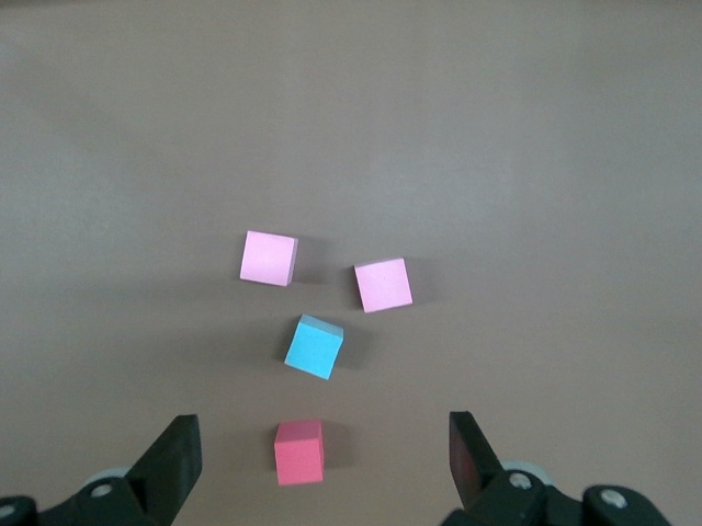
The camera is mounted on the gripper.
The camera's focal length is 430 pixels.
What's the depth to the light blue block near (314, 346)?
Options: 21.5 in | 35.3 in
21.5 in
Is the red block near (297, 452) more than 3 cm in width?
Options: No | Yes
Yes
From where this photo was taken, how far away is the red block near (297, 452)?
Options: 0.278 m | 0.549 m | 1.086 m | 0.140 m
0.549 m
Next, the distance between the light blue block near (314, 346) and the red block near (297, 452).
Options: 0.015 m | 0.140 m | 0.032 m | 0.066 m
0.140 m
